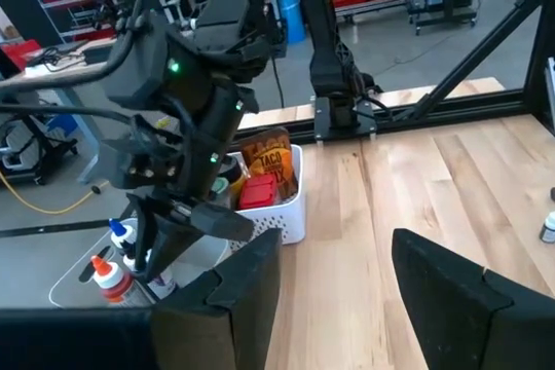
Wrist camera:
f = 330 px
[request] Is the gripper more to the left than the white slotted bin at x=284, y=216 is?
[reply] no
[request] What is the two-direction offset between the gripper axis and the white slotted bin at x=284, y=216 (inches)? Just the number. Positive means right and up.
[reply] -1.8, -5.2
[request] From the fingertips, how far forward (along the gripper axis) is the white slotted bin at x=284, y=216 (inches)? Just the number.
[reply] 12.2
